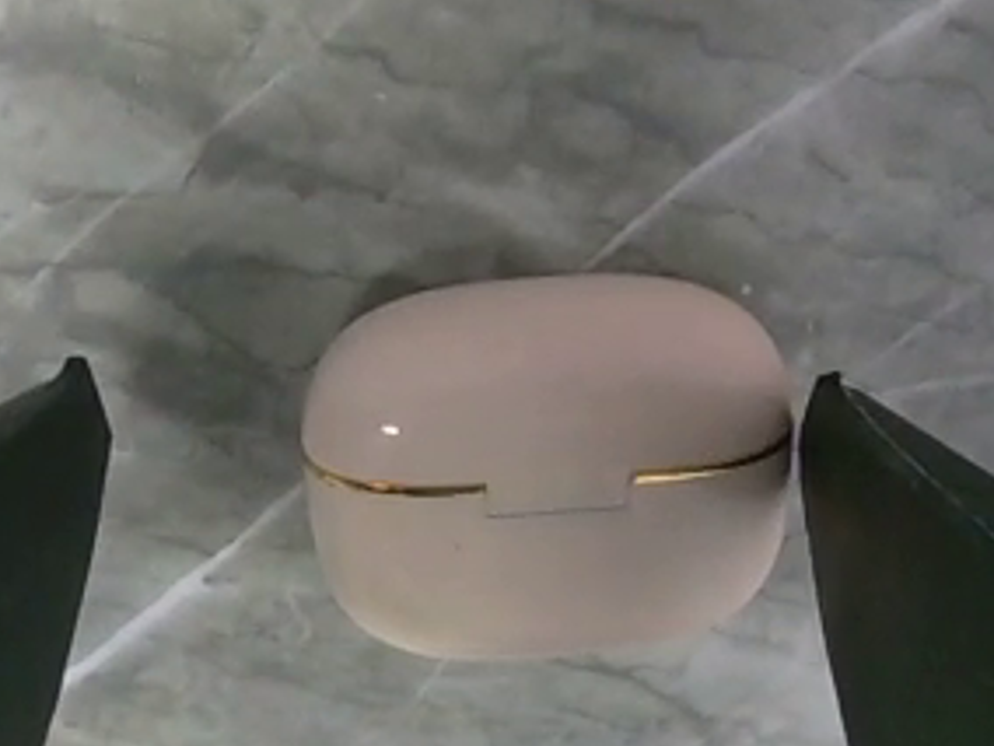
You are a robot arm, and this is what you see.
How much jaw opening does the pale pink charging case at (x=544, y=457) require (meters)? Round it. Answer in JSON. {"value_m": 0.05}
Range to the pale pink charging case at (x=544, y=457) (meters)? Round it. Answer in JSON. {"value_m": 0.14}
